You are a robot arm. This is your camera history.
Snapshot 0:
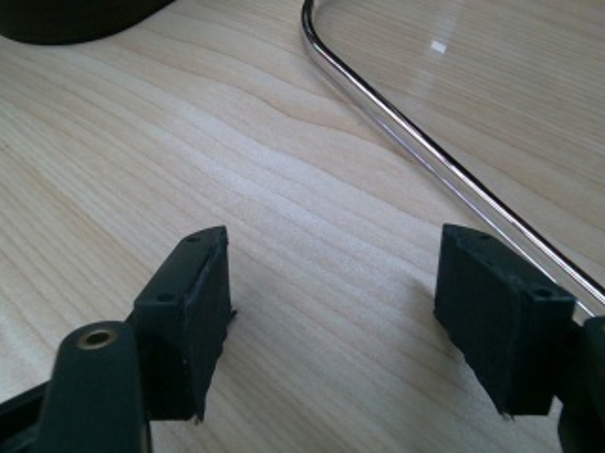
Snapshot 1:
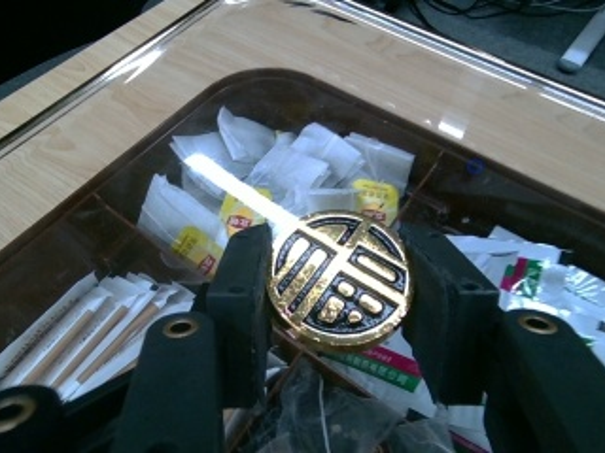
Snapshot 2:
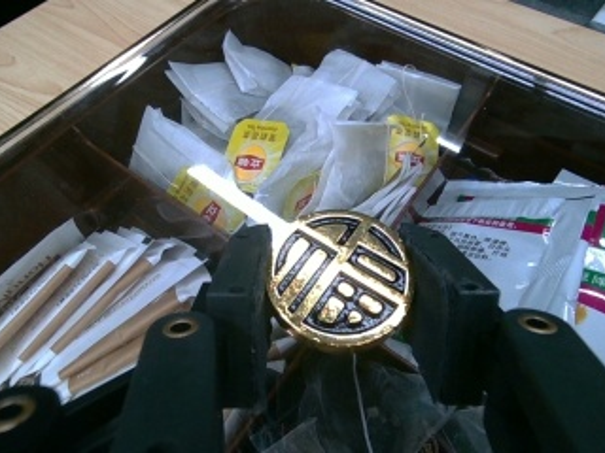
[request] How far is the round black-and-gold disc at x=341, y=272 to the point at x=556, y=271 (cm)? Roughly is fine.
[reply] 9 centimeters
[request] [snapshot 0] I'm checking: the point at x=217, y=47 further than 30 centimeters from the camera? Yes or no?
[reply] no
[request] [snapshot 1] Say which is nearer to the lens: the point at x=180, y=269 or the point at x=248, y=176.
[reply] the point at x=180, y=269
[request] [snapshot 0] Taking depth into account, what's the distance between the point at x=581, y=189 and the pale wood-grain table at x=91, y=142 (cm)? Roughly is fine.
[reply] 16 centimeters
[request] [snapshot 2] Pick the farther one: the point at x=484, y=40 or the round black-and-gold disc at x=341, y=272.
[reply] the point at x=484, y=40
